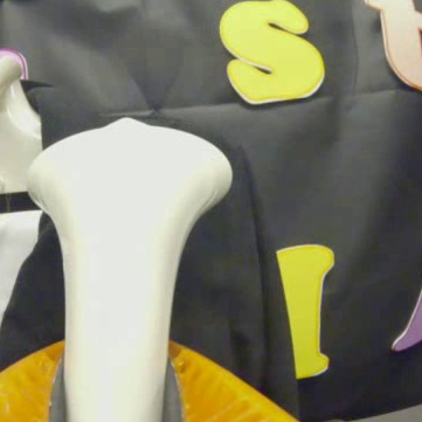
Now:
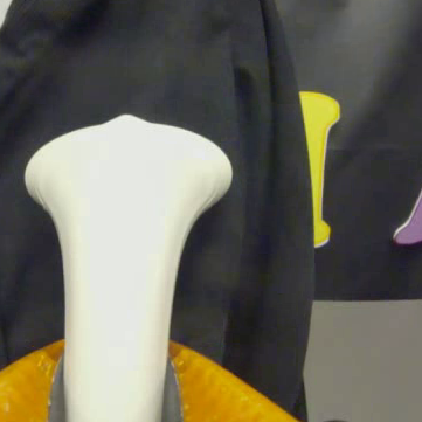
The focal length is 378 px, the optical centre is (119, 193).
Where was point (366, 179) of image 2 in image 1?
[362, 310]
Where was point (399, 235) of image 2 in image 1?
[396, 344]
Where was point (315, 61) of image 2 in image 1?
[309, 212]
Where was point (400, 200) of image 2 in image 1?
[396, 316]
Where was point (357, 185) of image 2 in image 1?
[352, 317]
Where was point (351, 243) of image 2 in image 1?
[349, 364]
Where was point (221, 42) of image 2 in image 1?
[219, 306]
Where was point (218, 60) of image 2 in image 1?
[216, 325]
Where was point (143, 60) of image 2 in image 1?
hidden
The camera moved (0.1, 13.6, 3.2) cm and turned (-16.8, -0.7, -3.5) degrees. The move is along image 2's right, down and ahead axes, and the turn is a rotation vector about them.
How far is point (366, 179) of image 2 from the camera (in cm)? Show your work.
Match in image 1: (362, 310)
Lens distortion: too large to triangulate
Depth by eye ≈ 58.4 cm
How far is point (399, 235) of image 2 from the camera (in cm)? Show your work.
Match in image 1: (396, 344)
Lens distortion: too large to triangulate
Depth by eye ≈ 60.2 cm
